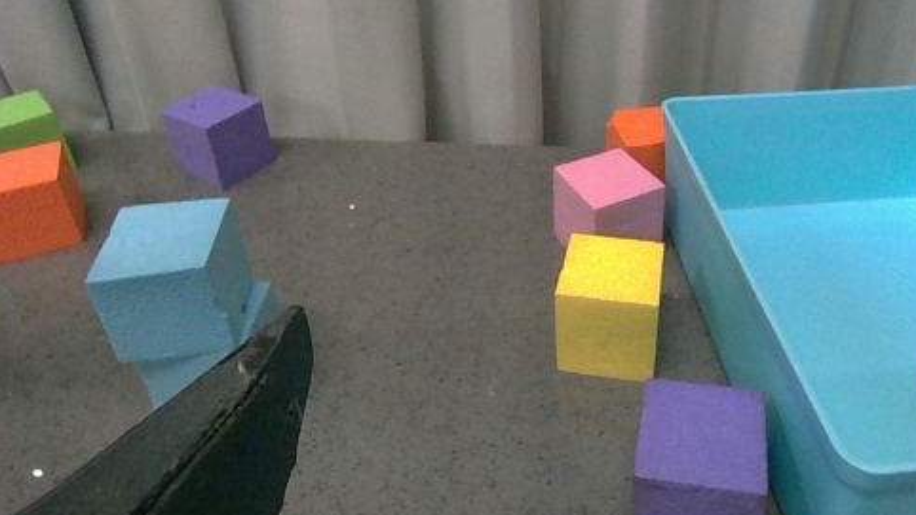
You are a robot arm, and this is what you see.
Prompt: Report the depth value at the purple cube at pixel (x=702, y=443).
A: 39.6 inches B: 13.7 inches C: 23.3 inches
Response: B: 13.7 inches

Prompt: Teleop check: in the wrist view, should I jog up or down to line up with the purple cube at pixel (x=702, y=443), and how far?
A: down 8.6 inches B: up 8.6 inches
Response: A: down 8.6 inches

Prompt: What's the horizontal offset of the purple cube at pixel (x=702, y=443) from the tool tip in this view?
A: left 2.5 inches B: right 2.5 inches
Response: B: right 2.5 inches

